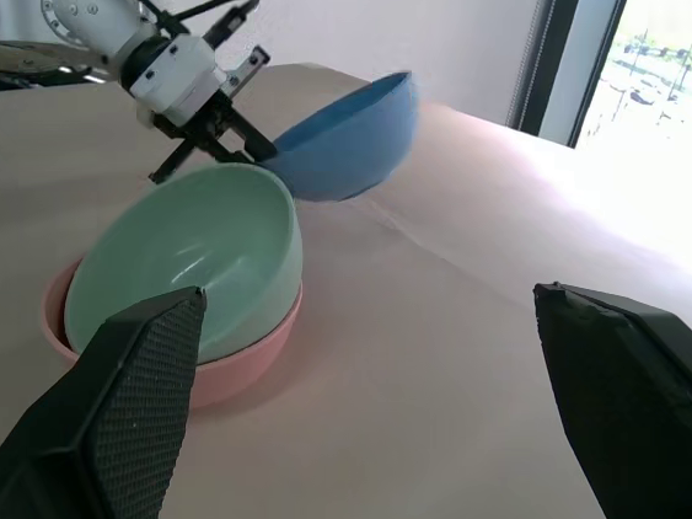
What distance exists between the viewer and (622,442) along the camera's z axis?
0.072 metres

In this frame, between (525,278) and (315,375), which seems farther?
(525,278)

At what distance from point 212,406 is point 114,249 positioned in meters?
0.106

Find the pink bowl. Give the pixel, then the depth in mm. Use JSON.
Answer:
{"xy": [228, 365], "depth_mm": 221}

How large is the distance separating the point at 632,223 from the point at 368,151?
29.9cm

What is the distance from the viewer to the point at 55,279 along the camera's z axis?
252 millimetres

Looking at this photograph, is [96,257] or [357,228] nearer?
[96,257]

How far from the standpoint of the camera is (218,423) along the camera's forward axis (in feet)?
0.790

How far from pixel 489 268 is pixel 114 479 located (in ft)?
1.152

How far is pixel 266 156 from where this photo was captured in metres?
0.343

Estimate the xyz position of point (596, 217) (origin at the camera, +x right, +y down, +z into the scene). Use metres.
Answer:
(0.245, -0.042, 0.477)

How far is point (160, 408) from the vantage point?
2.93 inches

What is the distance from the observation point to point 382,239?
0.405m

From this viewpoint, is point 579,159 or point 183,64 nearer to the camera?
point 183,64

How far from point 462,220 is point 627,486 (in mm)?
387

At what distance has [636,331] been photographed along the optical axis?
0.241 ft

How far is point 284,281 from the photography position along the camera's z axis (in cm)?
22.3

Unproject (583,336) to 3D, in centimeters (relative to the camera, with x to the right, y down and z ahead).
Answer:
(4.0, 1.3, 8.2)
